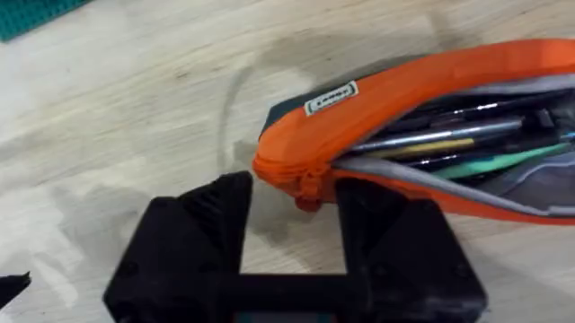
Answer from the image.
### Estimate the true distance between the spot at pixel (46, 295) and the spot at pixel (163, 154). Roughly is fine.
8 inches

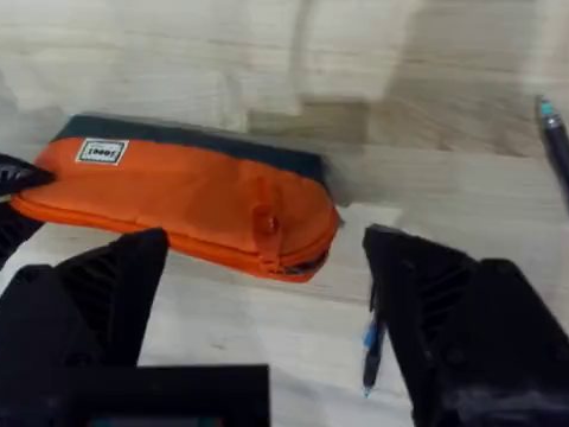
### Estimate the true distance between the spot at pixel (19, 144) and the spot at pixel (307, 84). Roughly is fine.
10 inches

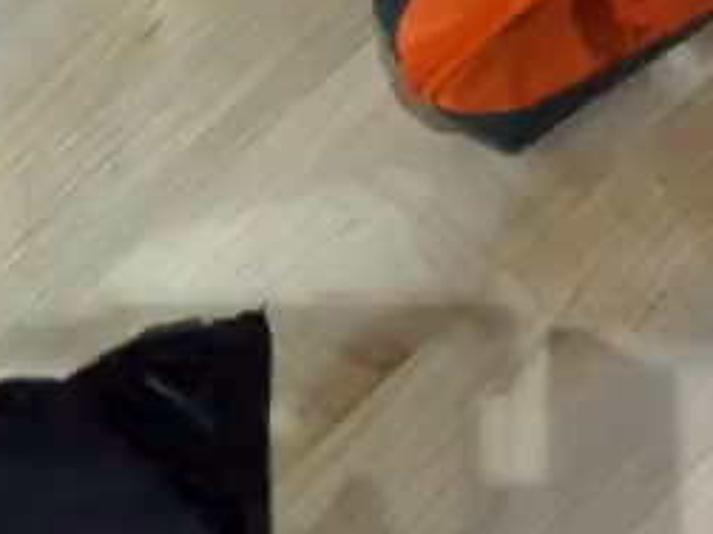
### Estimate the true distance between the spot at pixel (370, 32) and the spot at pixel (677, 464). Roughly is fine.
7 inches

